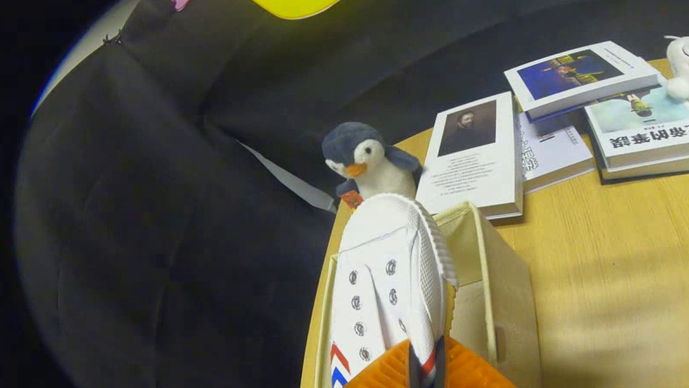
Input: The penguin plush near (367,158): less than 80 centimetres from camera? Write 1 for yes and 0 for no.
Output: 1
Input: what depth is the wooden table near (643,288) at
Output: 15.9 centimetres.
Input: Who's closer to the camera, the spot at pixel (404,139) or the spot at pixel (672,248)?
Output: That would be the spot at pixel (672,248).
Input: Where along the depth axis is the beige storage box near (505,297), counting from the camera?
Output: Approximately 18.5 centimetres.
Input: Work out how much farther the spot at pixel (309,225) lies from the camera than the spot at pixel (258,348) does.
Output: Estimated 33.6 centimetres.
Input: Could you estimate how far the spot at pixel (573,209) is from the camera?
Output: Approximately 29.3 centimetres.
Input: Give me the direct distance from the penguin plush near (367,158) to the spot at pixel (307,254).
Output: It comes to 71.7 centimetres.
